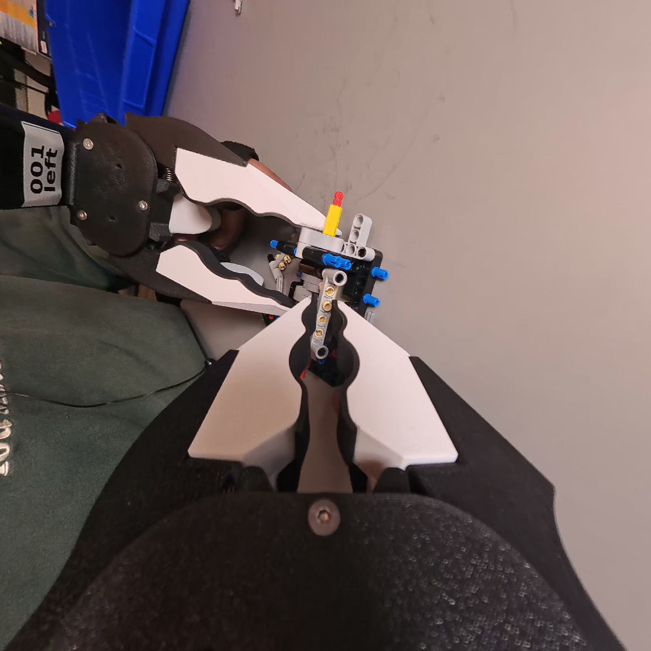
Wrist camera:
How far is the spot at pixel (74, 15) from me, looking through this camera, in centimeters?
Roughly 44.3 cm from the viewpoint.
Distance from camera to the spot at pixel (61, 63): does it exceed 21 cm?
yes
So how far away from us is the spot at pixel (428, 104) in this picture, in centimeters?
It's 13.6 cm away.
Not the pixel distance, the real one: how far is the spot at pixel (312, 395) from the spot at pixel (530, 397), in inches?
Estimated: 5.3 in.
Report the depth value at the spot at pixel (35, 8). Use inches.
26.9 in, roughly.
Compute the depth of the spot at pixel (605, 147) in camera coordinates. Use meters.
Approximately 0.096 m.
